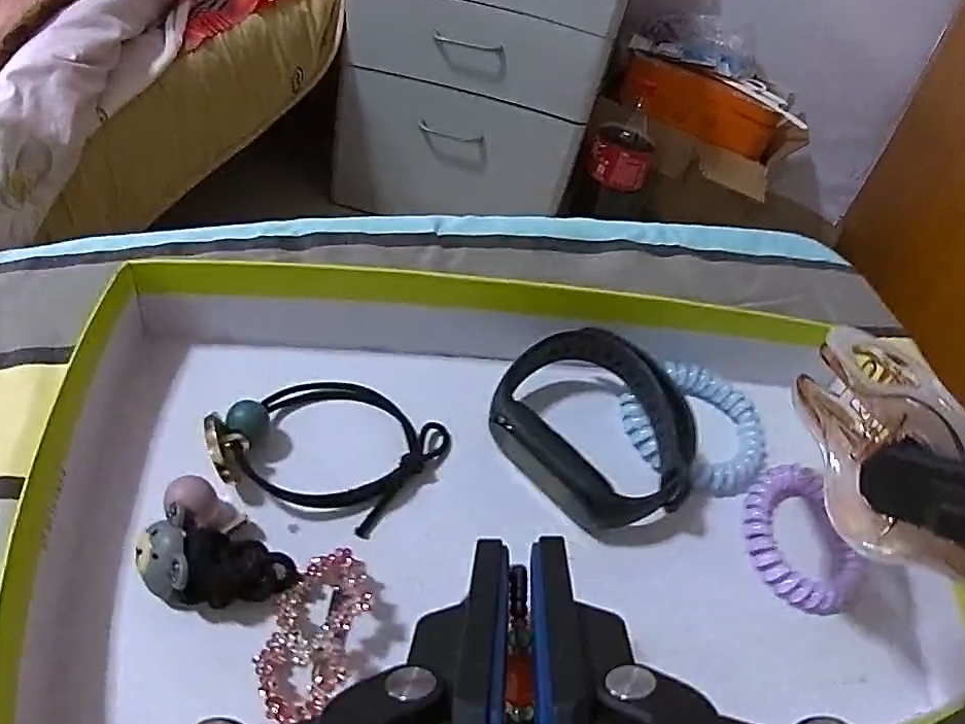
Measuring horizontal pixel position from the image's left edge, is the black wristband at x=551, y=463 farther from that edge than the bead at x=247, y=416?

Yes.

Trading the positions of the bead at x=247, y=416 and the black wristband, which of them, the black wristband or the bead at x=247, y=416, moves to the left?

The black wristband.

